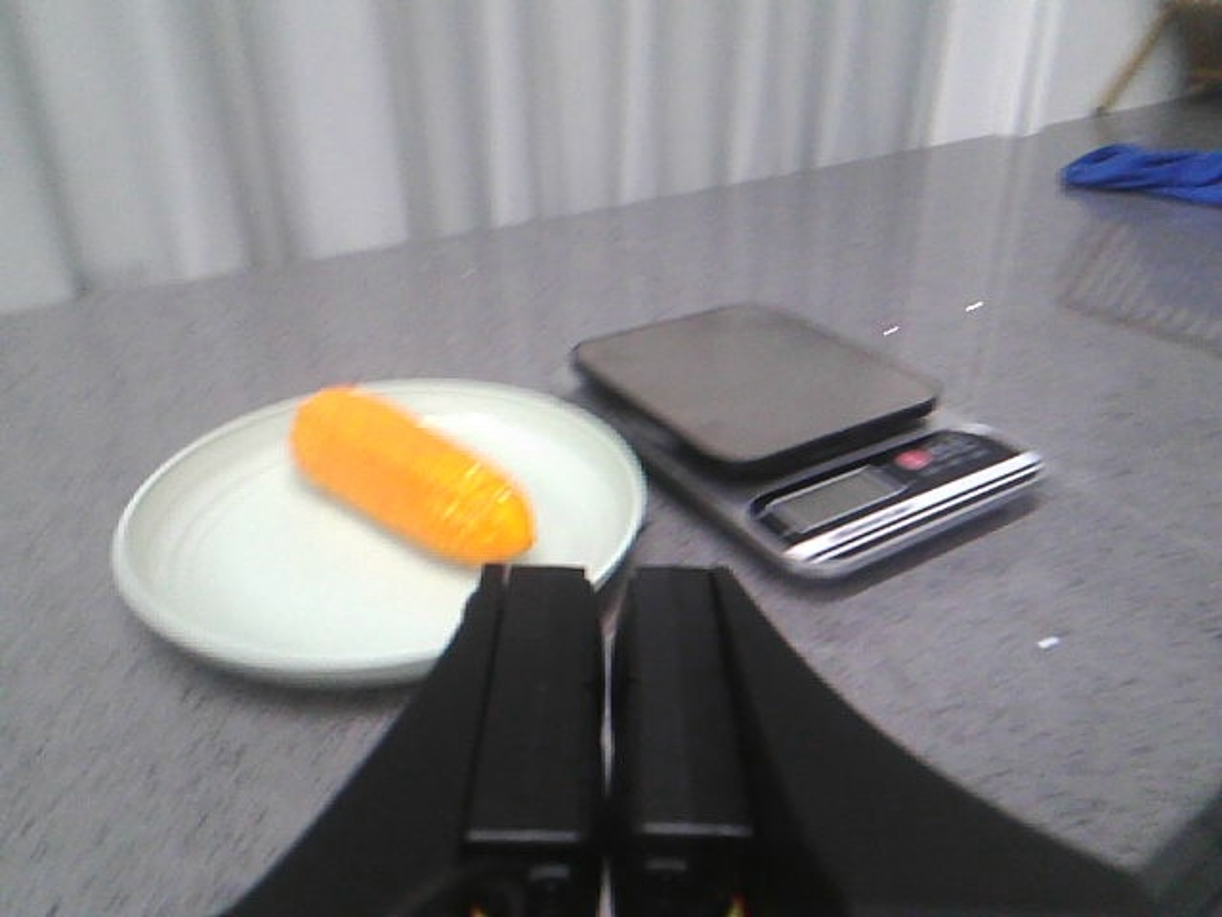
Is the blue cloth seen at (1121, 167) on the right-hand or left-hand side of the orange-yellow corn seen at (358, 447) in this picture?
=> right
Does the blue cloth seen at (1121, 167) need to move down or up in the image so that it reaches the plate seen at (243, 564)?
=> down
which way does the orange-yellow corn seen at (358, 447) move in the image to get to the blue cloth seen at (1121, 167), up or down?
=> up
